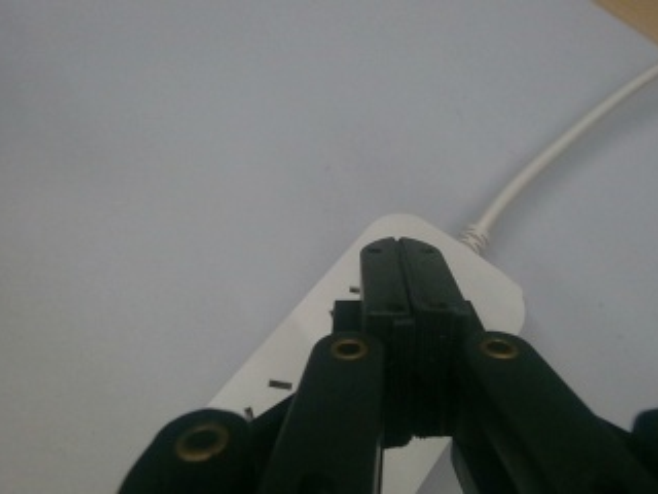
### If I'm looking through this camera, how far away is point [455, 270]? Tell me briefly.
Close to 16.3 cm.

### In this picture, how far from the camera is point [295, 206]? Answer in a sentence.
I'd say 21.4 cm.

### Need to know the nearer one: point [91, 42] or point [23, 289]. Answer in a sentence.
Point [23, 289] sits closer.

### Could you estimate how far point [381, 326] is from the camera? Tell me briefly.
Depth: 7.6 cm.

### What's the length of the vector from point [381, 326] to point [23, 289]? Answer in a sentence.
It comes to 18.6 cm.

